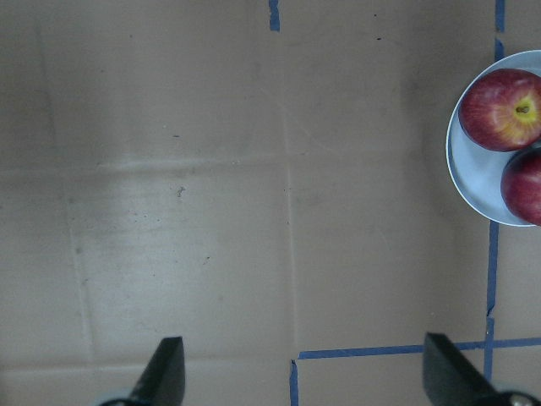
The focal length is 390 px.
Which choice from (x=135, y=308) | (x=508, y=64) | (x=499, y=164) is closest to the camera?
(x=508, y=64)

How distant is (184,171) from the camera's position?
433 millimetres

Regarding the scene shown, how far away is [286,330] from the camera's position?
1.525 ft

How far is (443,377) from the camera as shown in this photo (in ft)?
0.421

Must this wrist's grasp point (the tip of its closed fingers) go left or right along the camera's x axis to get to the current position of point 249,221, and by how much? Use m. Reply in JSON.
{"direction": "left", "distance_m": 0.040}

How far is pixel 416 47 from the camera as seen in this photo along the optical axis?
411 mm

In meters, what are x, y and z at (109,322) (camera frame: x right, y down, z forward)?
(-0.197, 0.145, 0.463)

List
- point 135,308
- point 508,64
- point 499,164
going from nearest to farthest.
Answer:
1. point 508,64
2. point 499,164
3. point 135,308

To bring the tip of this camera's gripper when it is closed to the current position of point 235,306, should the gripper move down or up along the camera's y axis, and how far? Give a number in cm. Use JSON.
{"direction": "down", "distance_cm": 6.5}

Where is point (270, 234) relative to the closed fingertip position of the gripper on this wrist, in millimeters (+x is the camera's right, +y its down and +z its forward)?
(-17, -21, 286)

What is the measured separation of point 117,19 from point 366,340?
1.486 ft

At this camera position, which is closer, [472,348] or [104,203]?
[104,203]

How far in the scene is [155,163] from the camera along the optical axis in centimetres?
43.1

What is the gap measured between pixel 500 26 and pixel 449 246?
24.1 cm

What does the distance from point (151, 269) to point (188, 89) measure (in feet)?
0.682

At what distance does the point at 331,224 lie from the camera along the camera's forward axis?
0.443m

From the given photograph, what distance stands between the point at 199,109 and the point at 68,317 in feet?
0.953

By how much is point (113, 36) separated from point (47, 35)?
70 millimetres

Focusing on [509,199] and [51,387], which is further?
[51,387]

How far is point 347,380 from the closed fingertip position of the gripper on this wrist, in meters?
0.362

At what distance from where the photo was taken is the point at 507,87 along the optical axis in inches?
13.99

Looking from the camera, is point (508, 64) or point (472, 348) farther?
point (472, 348)

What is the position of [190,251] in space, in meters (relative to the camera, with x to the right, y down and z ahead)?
(-0.098, 0.059, 0.449)

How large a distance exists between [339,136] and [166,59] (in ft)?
0.660

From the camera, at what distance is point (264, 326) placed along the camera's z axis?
0.464m

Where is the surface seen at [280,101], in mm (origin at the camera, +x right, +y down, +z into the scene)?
(5, -107, 420)

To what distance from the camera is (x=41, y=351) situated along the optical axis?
46.9 cm
